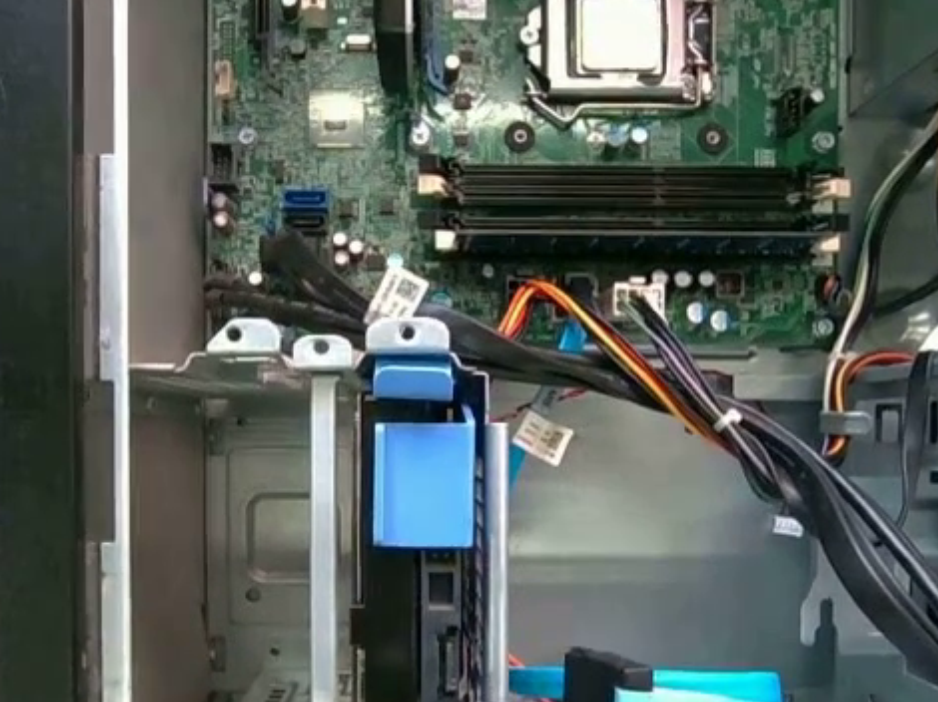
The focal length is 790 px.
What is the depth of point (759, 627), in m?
0.327
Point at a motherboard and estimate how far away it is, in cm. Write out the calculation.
Position in the image: (477, 124)
Edge pixels: (210, 153), (839, 153)
Size in pixels = 839 - 210 = 629 px
True size: about 24.4 cm
Depth = focal length * true size / size in pixels = 790 * 24.4 / 629 = 30.6 cm
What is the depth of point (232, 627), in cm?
31.8
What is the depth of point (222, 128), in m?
0.302
